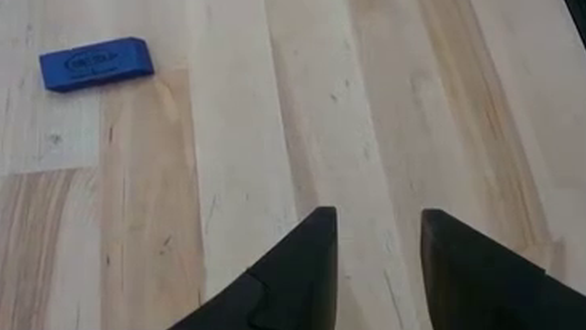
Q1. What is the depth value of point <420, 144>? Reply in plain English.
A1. The camera is separated from point <420, 144> by 10.2 in.

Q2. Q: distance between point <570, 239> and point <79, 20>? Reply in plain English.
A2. The direct distance between point <570, 239> and point <79, 20> works out to 10.7 in.

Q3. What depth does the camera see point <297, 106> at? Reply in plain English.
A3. Measured from the camera, point <297, 106> is 10.3 in away.

